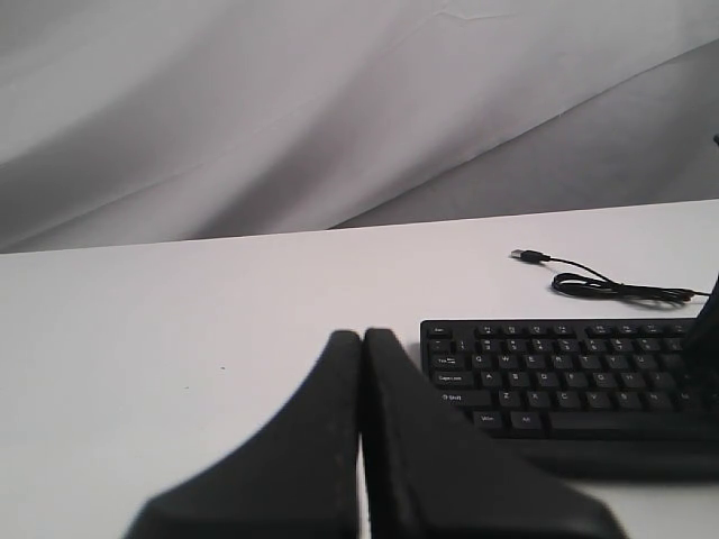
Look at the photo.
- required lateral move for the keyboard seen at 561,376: Right.
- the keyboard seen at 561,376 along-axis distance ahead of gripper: 219 mm.
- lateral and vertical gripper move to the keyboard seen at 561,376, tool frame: 135 mm to the right / 143 mm down.
